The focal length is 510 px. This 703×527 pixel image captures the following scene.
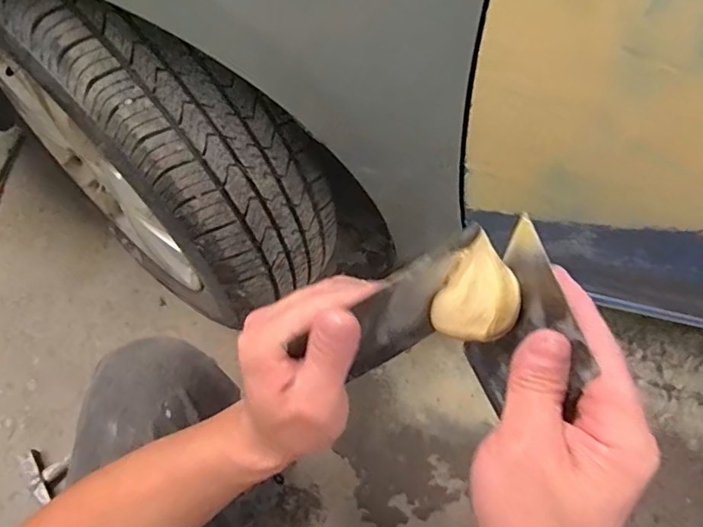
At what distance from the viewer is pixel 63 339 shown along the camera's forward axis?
889mm

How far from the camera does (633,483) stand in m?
0.211

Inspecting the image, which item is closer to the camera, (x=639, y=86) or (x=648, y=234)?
(x=639, y=86)

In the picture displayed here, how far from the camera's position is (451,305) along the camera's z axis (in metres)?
0.254

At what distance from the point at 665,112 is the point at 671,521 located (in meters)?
0.694

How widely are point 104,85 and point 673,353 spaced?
3.073 ft

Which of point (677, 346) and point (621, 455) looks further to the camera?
point (677, 346)

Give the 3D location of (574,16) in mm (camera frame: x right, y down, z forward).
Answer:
(127, -143, 316)

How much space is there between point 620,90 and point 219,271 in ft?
1.257

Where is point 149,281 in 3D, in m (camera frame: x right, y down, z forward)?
(-0.385, 0.036, 0.941)

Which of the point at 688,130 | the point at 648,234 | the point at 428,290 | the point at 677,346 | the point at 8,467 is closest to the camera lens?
the point at 428,290

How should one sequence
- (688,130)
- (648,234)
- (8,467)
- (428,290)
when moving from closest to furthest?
(428,290) < (688,130) < (648,234) < (8,467)

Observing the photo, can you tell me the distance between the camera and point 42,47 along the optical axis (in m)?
0.430

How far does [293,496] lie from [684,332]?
0.706m

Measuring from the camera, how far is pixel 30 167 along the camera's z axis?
1048 millimetres

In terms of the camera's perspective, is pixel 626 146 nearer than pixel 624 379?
No

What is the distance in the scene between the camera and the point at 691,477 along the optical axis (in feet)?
2.732

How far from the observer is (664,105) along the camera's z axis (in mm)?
352

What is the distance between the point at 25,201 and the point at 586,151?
105.3 centimetres

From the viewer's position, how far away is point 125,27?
1.434 ft

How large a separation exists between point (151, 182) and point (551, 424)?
39.8 centimetres

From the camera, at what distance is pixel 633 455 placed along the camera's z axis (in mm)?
213

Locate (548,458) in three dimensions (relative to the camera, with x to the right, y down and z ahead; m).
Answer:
(0.078, 0.079, 0.214)
